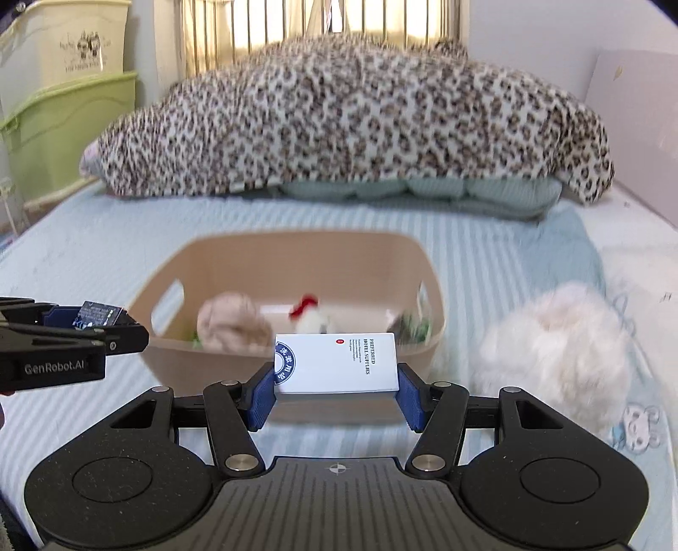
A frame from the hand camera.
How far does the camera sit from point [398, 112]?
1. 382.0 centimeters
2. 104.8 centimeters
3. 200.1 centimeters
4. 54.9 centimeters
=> 4
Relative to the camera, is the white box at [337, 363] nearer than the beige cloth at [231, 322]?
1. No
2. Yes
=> 2
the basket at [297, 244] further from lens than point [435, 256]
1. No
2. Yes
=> 1
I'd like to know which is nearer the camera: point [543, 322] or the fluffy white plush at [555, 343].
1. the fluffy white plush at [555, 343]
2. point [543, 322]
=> 1
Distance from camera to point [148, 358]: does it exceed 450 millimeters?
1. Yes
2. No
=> 2
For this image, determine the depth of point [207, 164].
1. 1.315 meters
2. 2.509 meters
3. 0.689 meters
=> 3
